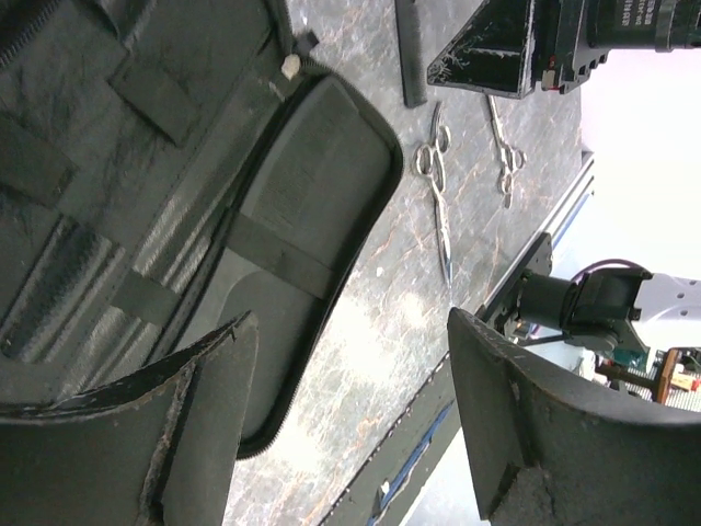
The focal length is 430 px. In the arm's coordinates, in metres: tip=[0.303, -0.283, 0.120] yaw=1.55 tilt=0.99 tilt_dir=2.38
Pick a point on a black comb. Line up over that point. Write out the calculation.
Black comb: at (408, 15)
Where the gripper would land: (211, 272)
Offset right in the picture ~ 0.166 m
Offset up in the picture ~ 0.157 m
Picture right, in the arm's axes = (cos(yaw), sin(yaw)) = (cos(1.55), sin(1.55)) = (0.021, 1.000)
Picture up, in the arm's axes = (-sin(yaw), cos(yaw)) = (-1.000, 0.021)
Move = offset right * picture right + offset up * picture up = 0.166 * (0.021, 1.000) + 0.157 * (-1.000, 0.021) = (-0.154, 0.169) m
Goal = tip + move = (0.303, -0.283) + (-0.154, 0.169) = (0.149, -0.114) m
Length of the move = sqrt((-0.154)**2 + 0.169**2) = 0.229 m
Lined up before moving (within 0.02 m)? 0.229 >= 0.02, so no
